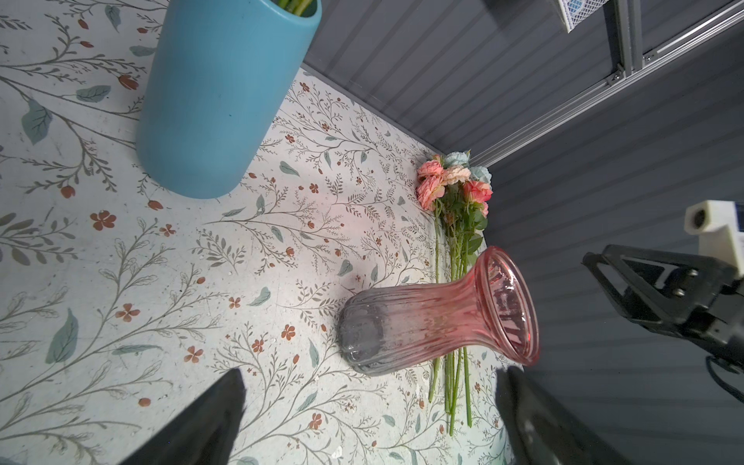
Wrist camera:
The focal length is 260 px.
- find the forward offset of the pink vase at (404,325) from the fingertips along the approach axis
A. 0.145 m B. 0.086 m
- A. 0.145 m
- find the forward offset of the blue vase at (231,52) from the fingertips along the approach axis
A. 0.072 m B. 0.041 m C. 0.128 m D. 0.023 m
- C. 0.128 m
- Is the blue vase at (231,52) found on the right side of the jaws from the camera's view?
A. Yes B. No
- B. No
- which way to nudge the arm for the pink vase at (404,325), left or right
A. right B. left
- A. right
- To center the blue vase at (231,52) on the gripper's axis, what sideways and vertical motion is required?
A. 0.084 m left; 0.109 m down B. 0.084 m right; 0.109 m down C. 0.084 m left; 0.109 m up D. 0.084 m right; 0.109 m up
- C. 0.084 m left; 0.109 m up
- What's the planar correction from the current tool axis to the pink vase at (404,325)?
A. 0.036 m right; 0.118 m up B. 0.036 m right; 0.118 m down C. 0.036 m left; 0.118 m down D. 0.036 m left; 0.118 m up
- B. 0.036 m right; 0.118 m down
